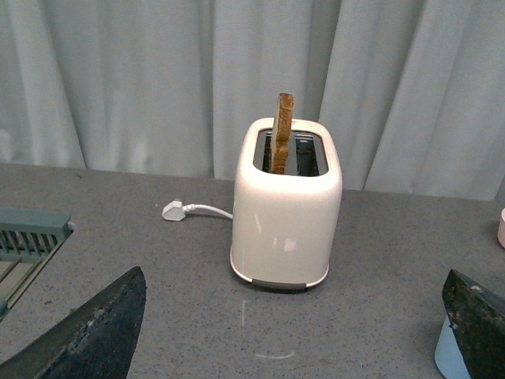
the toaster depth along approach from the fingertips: 27.4 centimeters
